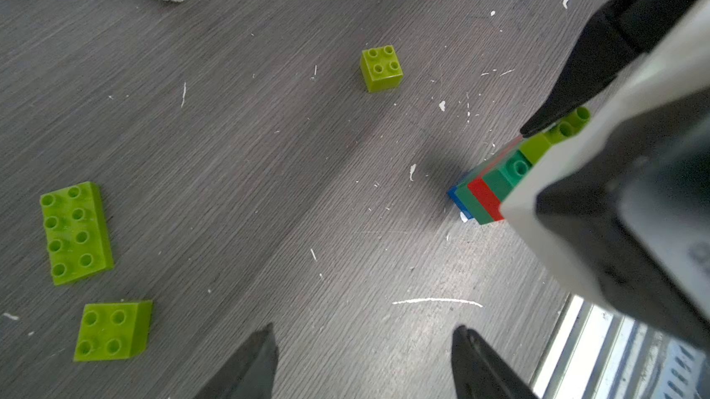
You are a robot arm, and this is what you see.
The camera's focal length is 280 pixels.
If the gripper ignored the item closer to the image's bottom edge, which of the small lime brick seen at column 380, row 67 or the square lime brick seen at column 112, row 331 would it pick?
the small lime brick

Which vertical line of a 3x3 composition grid lies closer to the square lime brick seen at column 112, row 331: left or right?
left

Starting at the middle of the photo, does the path to the red block seen at column 488, row 190 head towards or away from the left border?
away from

Tapping the red block seen at column 488, row 190 on its left edge sends it which way, away from the centre or toward the centre of the image?
away from the centre

If a hook dragged the square lime brick seen at column 112, row 331 horizontally until it reached the nearer side edge of the picture, would it move left or right?
left

If the long lime brick seen at column 76, row 234 tows the small lime brick seen at column 380, row 67 behind it, which way is the pair heading in the image, right or left?
left

